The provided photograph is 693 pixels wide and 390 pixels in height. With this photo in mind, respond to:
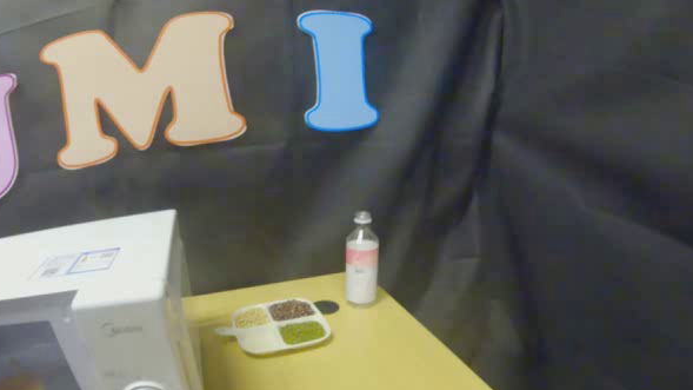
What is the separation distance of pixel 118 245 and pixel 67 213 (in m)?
0.361

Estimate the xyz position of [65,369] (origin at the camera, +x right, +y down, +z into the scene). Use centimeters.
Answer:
(-40.8, 27.1, 37.7)

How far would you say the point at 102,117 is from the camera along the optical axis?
58.5 centimetres

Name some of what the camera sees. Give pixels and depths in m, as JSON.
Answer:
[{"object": "small bottle", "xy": [361, 258], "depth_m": 0.686}, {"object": "microwave", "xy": [100, 272], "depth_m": 0.289}]

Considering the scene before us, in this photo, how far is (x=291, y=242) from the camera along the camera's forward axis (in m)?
0.798

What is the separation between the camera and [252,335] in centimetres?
57.9

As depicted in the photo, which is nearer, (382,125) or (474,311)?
(382,125)

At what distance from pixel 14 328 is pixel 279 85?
2.335 feet

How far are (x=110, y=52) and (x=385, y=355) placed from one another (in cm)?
78.6

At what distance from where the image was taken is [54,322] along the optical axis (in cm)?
24.8

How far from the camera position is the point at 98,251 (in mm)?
344

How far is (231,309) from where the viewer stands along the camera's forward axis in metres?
0.686

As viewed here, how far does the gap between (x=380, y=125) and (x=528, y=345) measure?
70.2 cm

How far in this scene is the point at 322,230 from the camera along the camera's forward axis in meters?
0.817

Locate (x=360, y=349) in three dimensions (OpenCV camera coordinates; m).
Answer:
(0.031, 0.280, 0.565)

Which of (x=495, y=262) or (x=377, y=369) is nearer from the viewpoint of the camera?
(x=377, y=369)

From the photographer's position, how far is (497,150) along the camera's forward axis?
91.9 cm

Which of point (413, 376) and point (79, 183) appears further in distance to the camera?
point (79, 183)
